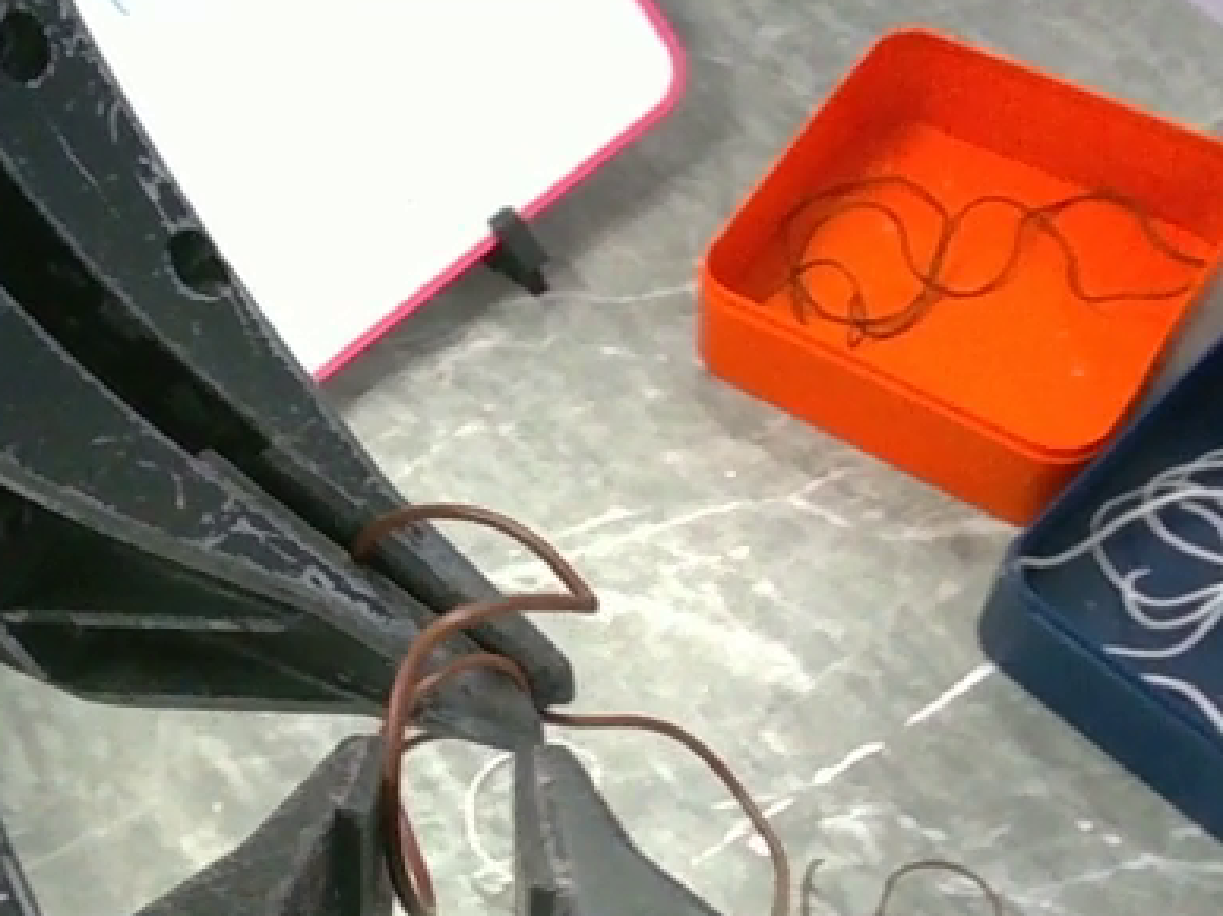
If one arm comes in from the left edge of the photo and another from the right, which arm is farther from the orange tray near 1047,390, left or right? left
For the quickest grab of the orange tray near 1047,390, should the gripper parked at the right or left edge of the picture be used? right
